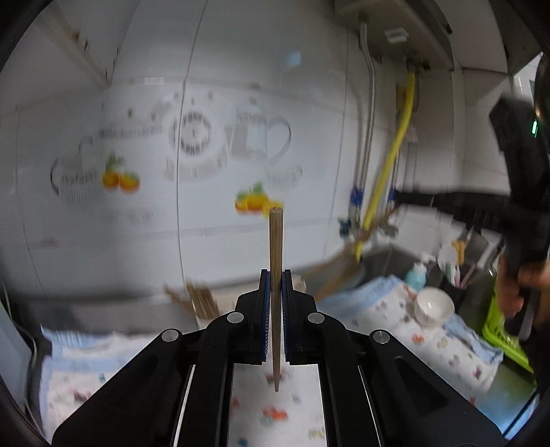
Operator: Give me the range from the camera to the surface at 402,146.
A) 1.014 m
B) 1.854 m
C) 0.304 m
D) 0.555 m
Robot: D) 0.555 m
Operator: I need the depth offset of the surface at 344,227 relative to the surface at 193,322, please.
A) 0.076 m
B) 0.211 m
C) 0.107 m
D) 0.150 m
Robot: D) 0.150 m
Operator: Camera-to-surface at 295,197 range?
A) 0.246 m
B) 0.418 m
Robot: B) 0.418 m
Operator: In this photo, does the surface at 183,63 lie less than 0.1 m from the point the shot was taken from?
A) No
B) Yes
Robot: A) No
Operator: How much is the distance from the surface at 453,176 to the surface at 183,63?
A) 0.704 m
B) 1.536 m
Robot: A) 0.704 m
